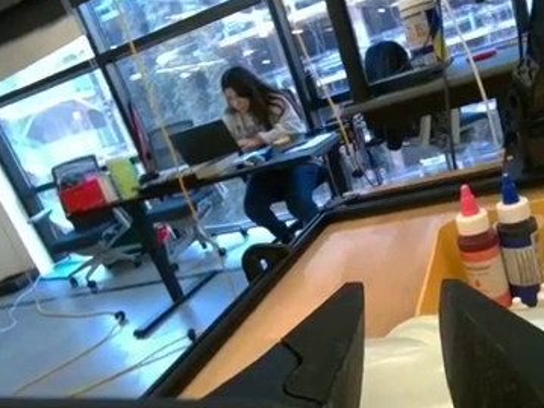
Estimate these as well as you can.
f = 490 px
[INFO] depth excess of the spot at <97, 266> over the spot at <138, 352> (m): 1.49
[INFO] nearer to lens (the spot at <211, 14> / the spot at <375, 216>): spot at <375, 216>
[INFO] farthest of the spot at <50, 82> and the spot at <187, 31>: spot at <50, 82>
